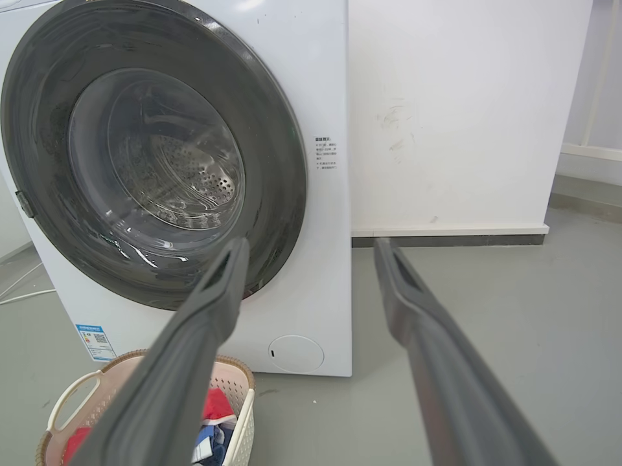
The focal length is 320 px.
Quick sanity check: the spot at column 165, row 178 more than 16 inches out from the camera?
Yes.
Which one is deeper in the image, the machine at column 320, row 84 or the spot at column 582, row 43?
The spot at column 582, row 43.
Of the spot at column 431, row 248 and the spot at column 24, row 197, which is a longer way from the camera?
The spot at column 431, row 248.
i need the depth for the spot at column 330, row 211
Approx. 19.4 inches.
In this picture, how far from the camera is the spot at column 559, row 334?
Approx. 29.7 inches.
